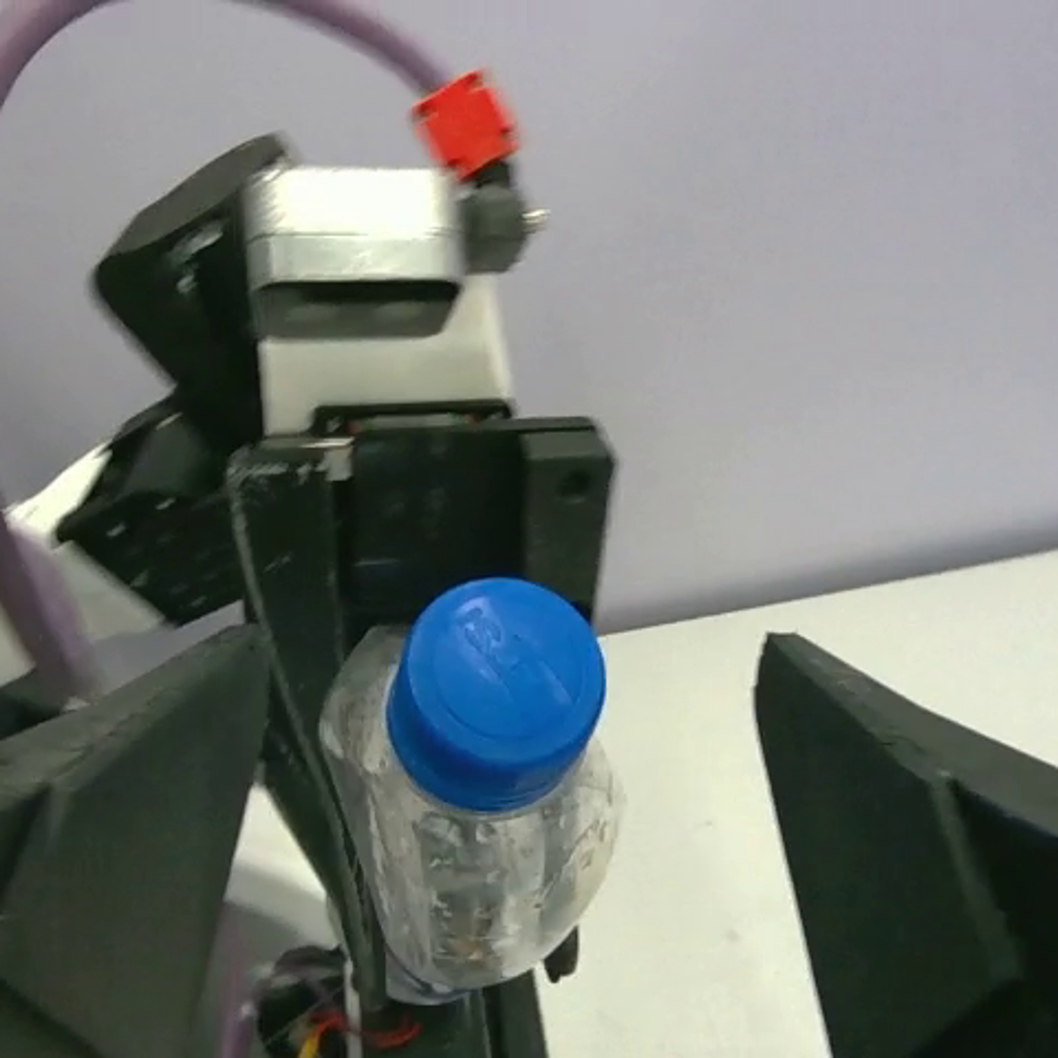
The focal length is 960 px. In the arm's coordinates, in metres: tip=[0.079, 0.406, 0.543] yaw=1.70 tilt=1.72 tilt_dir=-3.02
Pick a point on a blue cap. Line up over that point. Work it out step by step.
Blue cap: pixel (499, 684)
Going straight down, the gripper lands at: (509, 644)
Offset right in the picture ~ -0.001 m
Offset up in the picture ~ -0.015 m
Picture right, in the arm's axes = (cos(yaw), sin(yaw)) = (cos(1.70), sin(1.70)) = (-0.129, 0.992)
Picture up, in the arm's axes = (-sin(yaw), cos(yaw)) = (-0.992, -0.129)
Move = offset right * picture right + offset up * picture up = -0.001 * (-0.129, 0.992) + (-0.015) * (-0.992, -0.129) = (0.015, 0.001) m
Goal = tip + move = (0.079, 0.406) + (0.015, 0.001) = (0.094, 0.407) m
Distance to move = sqrt(0.015**2 + 0.001**2) = 0.015 m
Lined up to begin with (within 0.02 m)? 0.015 < 0.02, so yes
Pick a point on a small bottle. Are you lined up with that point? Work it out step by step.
Small bottle: pixel (474, 776)
Going straight down, the gripper lands at: (509, 644)
Offset right in the picture ~ -0.005 m
Offset up in the picture ~ -0.024 m
Picture right, in the arm's axes = (cos(yaw), sin(yaw)) = (cos(1.70), sin(1.70)) = (-0.129, 0.992)
Picture up, in the arm's axes = (-sin(yaw), cos(yaw)) = (-0.992, -0.129)
Move = offset right * picture right + offset up * picture up = -0.005 * (-0.129, 0.992) + (-0.024) * (-0.992, -0.129) = (0.024, -0.002) m
Goal = tip + move = (0.079, 0.406) + (0.024, -0.002) = (0.103, 0.404) m
Distance to move = sqrt(0.024**2 + (-0.002)**2) = 0.024 m
Lined up (within 0.02 m)? 0.024 >= 0.02, so no
